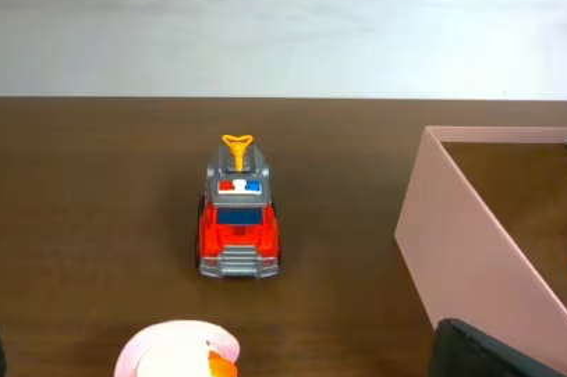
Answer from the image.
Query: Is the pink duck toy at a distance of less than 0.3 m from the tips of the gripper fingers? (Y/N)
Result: Y.
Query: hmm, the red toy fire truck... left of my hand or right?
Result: right
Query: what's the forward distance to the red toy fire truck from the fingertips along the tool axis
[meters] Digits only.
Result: 0.206
